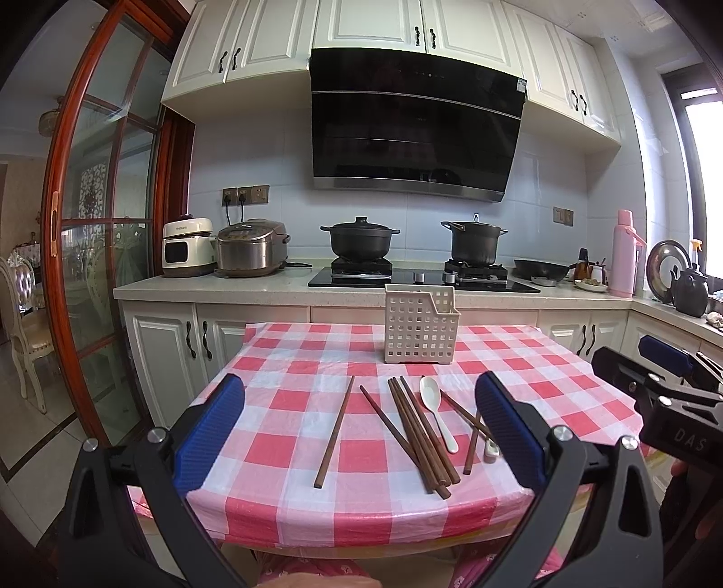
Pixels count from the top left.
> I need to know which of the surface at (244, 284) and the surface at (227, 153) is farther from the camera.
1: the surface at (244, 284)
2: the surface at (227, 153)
2
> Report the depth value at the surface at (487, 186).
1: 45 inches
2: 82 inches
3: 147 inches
1
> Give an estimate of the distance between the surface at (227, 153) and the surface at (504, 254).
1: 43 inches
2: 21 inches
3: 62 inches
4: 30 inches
3
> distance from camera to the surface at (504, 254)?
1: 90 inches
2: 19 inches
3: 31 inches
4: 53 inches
4
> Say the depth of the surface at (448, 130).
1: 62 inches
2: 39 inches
2
